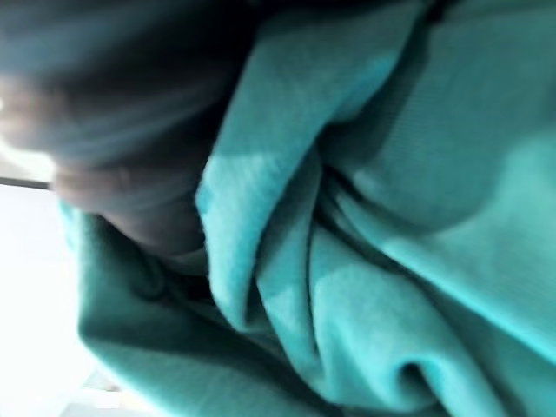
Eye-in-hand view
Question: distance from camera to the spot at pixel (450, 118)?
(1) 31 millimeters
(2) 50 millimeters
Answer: (2) 50 millimeters

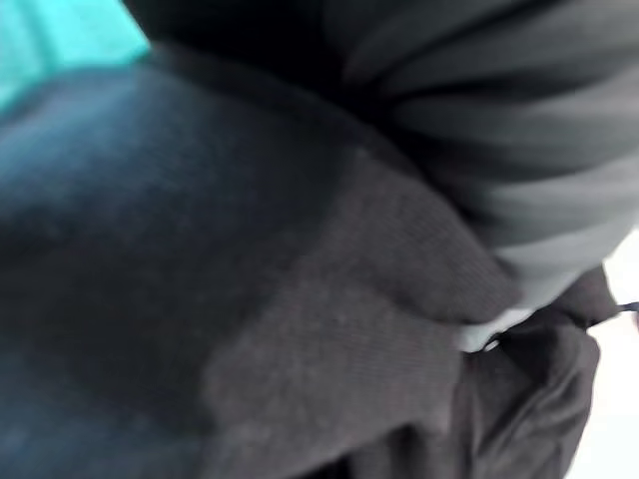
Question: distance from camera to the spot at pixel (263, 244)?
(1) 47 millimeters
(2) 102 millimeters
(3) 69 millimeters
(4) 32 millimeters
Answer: (3) 69 millimeters

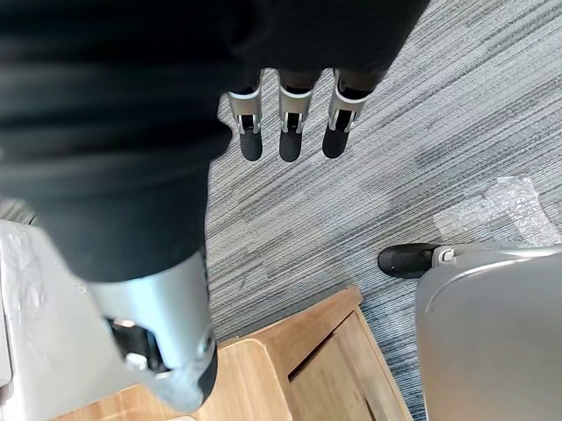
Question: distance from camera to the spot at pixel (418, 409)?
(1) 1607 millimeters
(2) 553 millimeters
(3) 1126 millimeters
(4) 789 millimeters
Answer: (2) 553 millimeters

